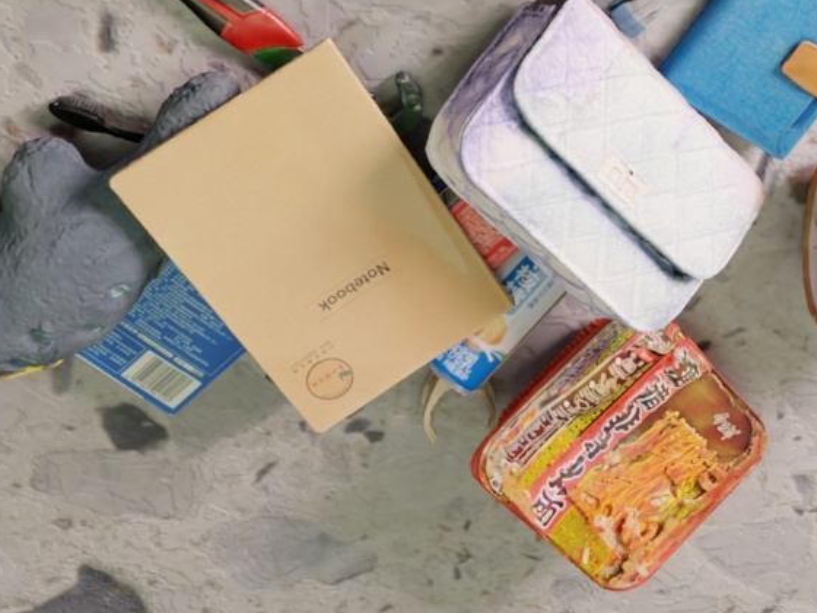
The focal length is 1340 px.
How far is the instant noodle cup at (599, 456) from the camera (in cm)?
92.2
